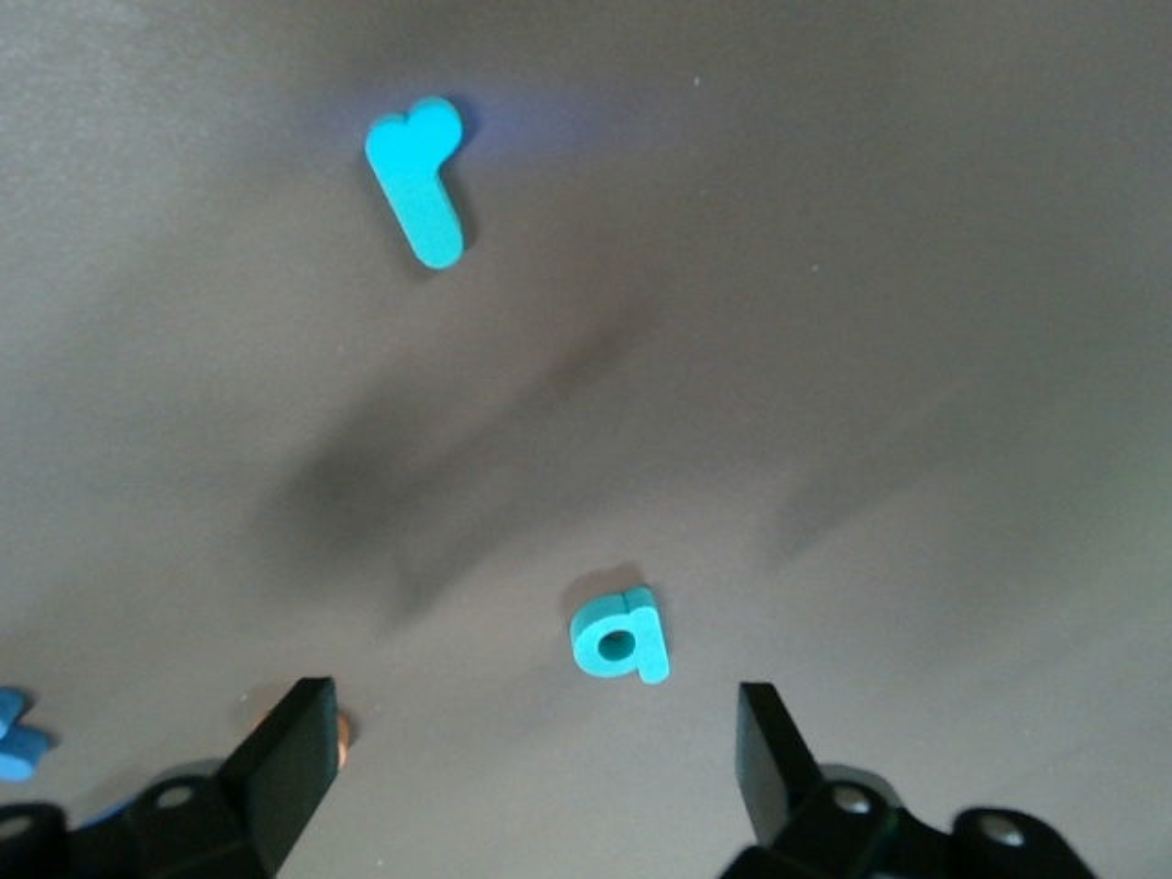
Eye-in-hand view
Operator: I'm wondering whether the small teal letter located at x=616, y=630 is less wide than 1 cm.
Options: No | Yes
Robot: No
